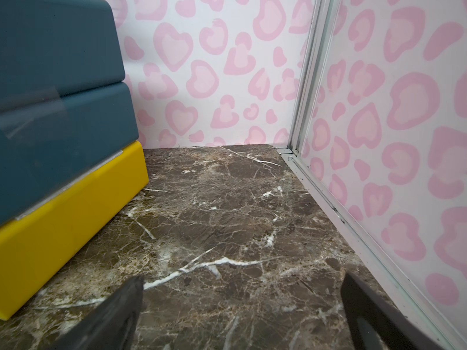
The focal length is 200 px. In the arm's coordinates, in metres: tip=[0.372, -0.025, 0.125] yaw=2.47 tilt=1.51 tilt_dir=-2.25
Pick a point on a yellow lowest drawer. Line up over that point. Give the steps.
Yellow lowest drawer: pixel (9, 264)
Spot straight below the gripper: below the picture
Gap right in the picture ≈ -0.189 m
Gap up in the picture ≈ 0.048 m
Picture right, in the arm's axes = (cos(yaw), sin(yaw)) = (cos(2.47), sin(2.47)) = (-0.783, 0.622)
Picture up, in the arm's axes = (-sin(yaw), cos(yaw)) = (-0.622, -0.783)
Move = gap right × picture right + gap up × picture up = -0.189 × (-0.783, 0.622) + 0.048 × (-0.622, -0.783) = (0.118, -0.155) m
Target = tip + move = (0.372, -0.025) + (0.118, -0.155) = (0.490, -0.180) m
Length of the move = √(0.118² + (-0.155)²) = 0.195 m
Lined up already (within 0.02 m)? 0.195 ≥ 0.02, so no
